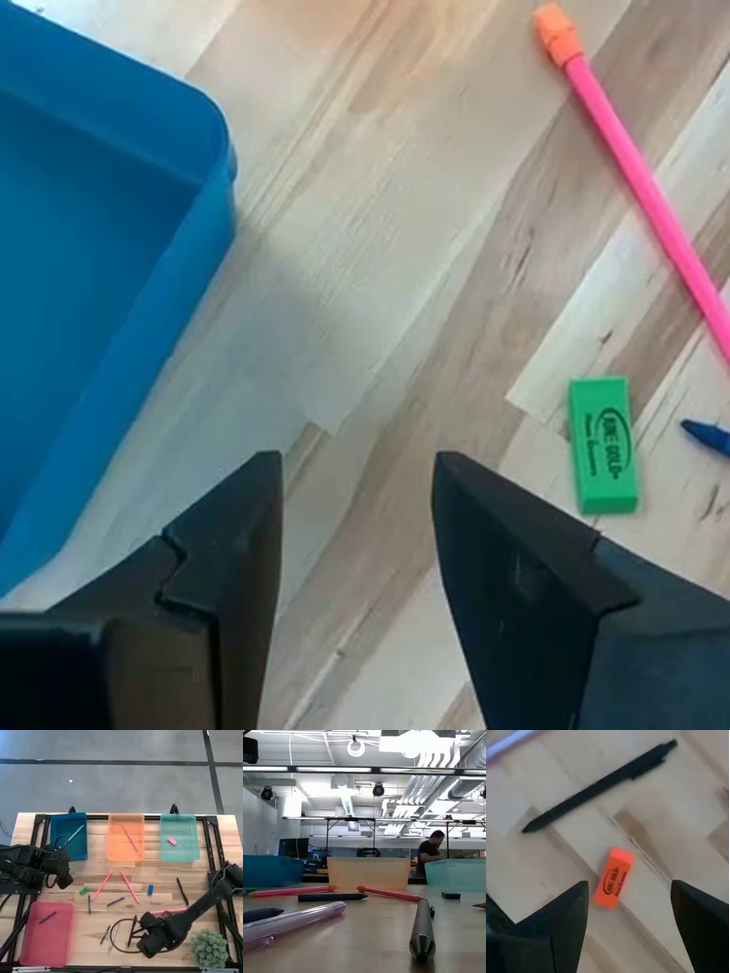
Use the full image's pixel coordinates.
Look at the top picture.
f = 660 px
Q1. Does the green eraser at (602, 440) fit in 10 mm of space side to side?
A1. No

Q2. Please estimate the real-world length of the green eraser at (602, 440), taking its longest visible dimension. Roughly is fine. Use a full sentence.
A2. At full length, the green eraser at (602, 440) measures close to 48 mm.

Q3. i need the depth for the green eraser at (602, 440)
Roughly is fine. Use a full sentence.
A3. From the look of it, the green eraser at (602, 440) is 235 mm from the camera.

